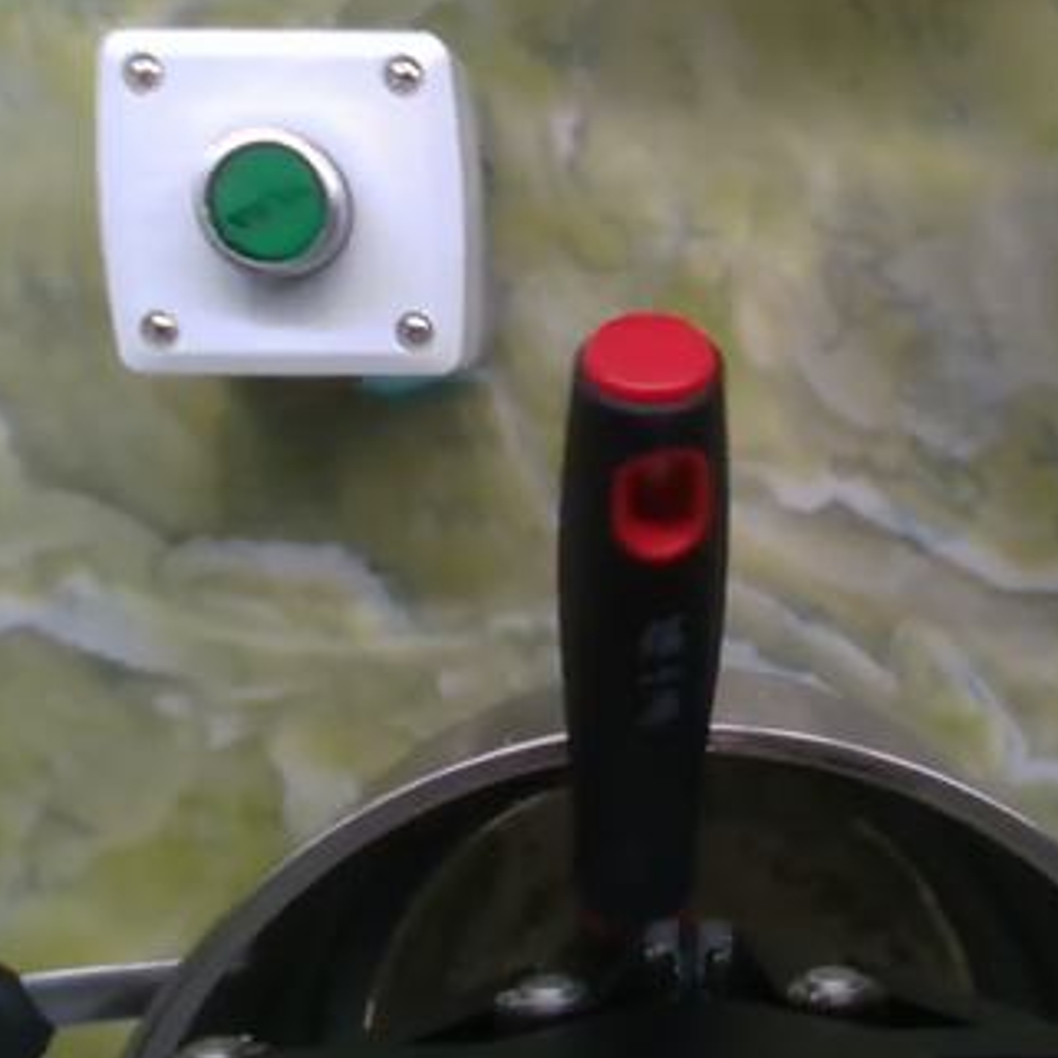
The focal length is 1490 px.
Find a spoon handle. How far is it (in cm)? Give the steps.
Position in the image: (637, 621)
Edge pixels: (561, 626), (720, 626)
Size in pixels = 720 - 561 = 159 px
True size ≈ 2.3 cm
Distance = focal length × true size / size in pixels = 1490 × 2.3 / 159 = 21.6 cm
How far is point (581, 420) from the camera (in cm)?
19.4
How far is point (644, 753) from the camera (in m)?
0.22
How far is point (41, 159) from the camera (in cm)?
37.5
